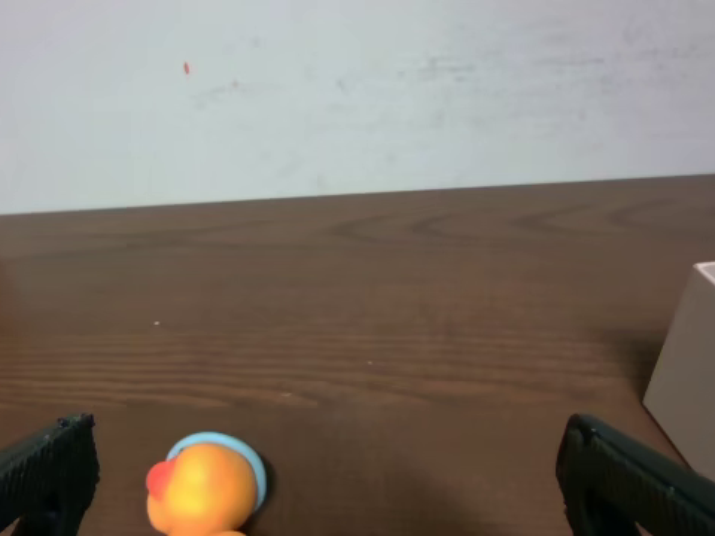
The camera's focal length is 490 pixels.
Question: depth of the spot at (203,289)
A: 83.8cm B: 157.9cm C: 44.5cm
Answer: C: 44.5cm

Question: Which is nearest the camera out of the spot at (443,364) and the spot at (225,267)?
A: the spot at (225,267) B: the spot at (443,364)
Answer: B: the spot at (443,364)

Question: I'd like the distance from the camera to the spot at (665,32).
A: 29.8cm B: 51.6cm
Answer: B: 51.6cm

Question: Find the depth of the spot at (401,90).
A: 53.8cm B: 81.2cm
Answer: A: 53.8cm

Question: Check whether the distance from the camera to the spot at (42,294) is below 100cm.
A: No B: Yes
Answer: B: Yes

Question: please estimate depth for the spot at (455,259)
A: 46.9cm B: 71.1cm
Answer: A: 46.9cm

